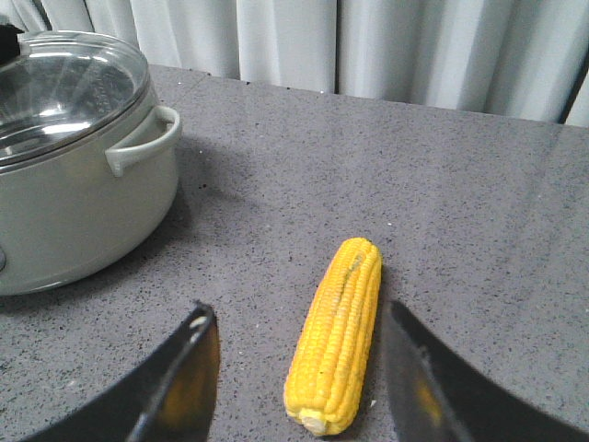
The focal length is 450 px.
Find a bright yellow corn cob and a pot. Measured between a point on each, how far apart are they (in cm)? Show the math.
Bright yellow corn cob: at (328, 367), depth ≈ 28.0 cm
Pot: at (88, 170), depth ≈ 33.0 cm
Difference across the image ≈ 21.2 cm
Depth difference = 33.0 - 28.0 = 5.0 cm
Total distance = √(difference across the image² + depth difference²) = √(21.2² + 5.0²) = 21.8 cm
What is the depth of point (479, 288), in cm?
38.6
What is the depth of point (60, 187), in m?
0.322
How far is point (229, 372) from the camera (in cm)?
33.3
